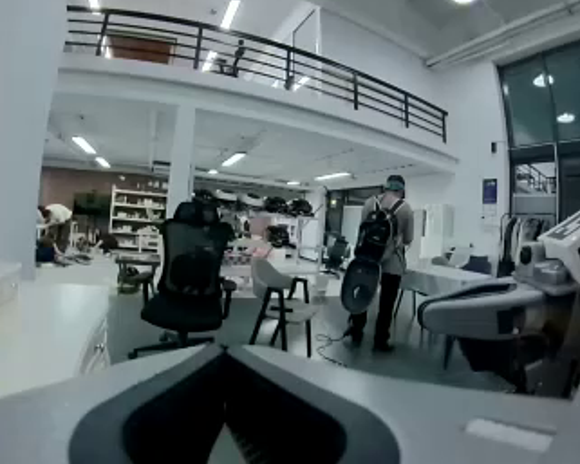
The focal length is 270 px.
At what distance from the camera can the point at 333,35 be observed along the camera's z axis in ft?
13.474

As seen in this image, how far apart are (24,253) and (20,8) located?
100.1 cm

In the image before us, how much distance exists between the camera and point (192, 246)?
187.6cm

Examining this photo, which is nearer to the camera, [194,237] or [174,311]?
[174,311]

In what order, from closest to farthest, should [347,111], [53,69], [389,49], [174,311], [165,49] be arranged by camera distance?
[53,69], [174,311], [165,49], [347,111], [389,49]

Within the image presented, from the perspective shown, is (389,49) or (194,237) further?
(389,49)

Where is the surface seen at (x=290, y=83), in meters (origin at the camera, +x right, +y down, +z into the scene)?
(0.070, -2.159, 3.715)

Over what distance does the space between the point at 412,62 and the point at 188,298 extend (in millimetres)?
6072

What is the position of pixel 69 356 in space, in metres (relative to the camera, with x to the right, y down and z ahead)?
(-0.411, 0.255, 0.395)

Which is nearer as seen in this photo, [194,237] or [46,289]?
[46,289]

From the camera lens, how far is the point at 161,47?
281.2 cm

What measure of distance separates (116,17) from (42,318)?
158.20 inches

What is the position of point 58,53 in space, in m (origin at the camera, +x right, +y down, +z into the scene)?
(-1.128, -0.928, 0.897)

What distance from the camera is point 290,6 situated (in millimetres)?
3908

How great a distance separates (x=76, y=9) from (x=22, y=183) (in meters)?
3.380

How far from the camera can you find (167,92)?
2.753 metres

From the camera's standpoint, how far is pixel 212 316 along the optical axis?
1.646m

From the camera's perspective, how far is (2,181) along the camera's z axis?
1.969 feet

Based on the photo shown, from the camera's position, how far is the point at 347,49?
4247 mm

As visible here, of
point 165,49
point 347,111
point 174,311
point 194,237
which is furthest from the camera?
point 347,111

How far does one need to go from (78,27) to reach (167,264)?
336.4 cm

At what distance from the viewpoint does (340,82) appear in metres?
4.105

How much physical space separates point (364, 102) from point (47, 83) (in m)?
4.434
